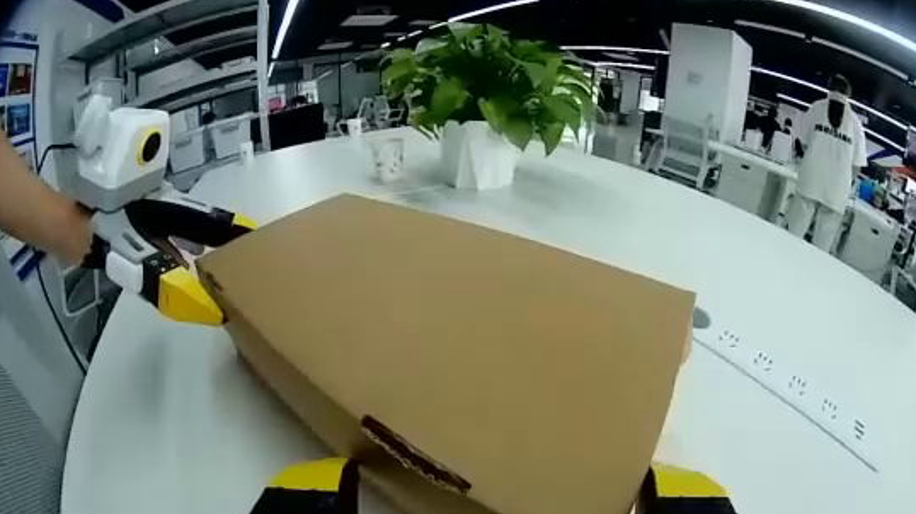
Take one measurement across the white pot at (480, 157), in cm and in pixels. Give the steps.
Actual size: about 14.0 cm
Edges: (441, 155), (518, 155)
Apparent size = 518 - 441 = 77 px
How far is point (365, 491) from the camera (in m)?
0.162
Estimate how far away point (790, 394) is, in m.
0.223
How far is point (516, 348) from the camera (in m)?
0.128
